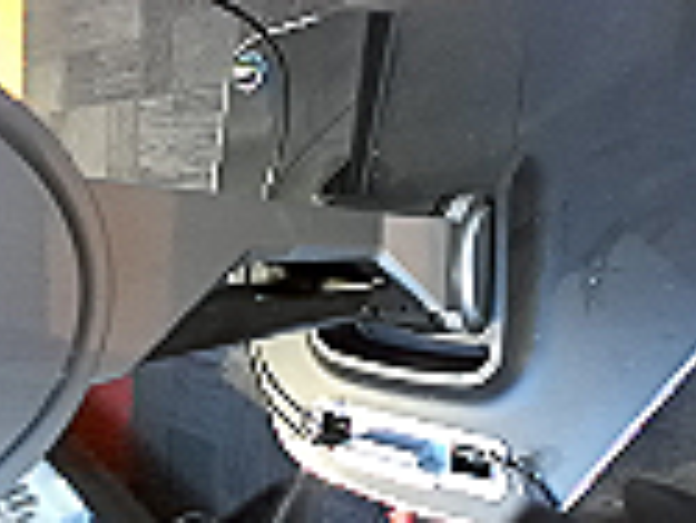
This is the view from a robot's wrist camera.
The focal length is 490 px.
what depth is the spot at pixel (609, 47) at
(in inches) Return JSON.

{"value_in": 16.4}

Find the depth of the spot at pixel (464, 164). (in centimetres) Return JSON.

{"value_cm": 51.0}

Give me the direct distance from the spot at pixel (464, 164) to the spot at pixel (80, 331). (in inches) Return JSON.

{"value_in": 16.8}

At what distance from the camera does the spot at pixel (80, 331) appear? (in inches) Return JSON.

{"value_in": 6.3}

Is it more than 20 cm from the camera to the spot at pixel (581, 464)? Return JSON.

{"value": true}

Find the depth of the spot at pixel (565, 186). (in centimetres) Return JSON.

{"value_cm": 42.6}

